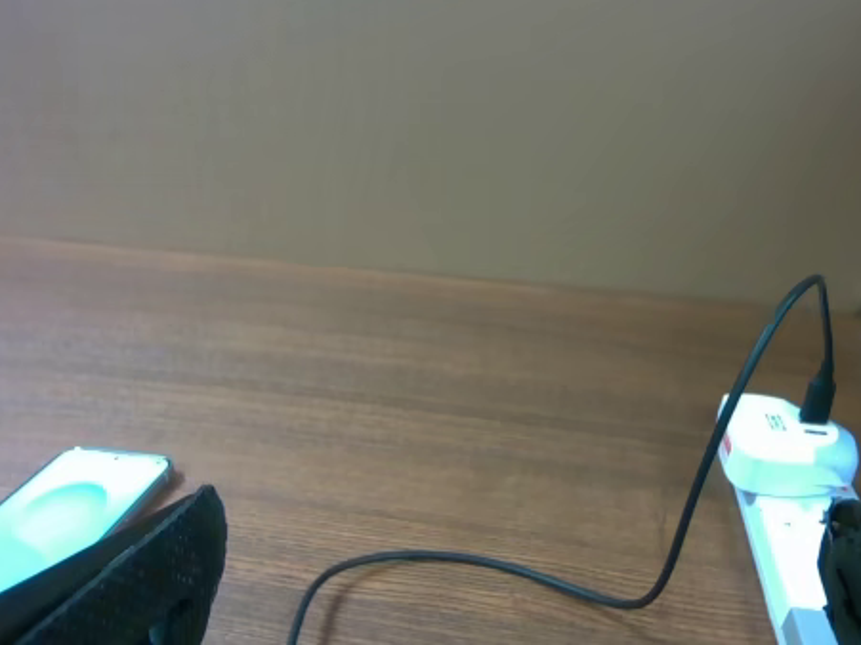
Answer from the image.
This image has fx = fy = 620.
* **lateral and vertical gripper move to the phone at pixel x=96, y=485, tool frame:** 9.3 in left and 6.4 in down.
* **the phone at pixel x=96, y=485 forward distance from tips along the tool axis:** 7.5 in.
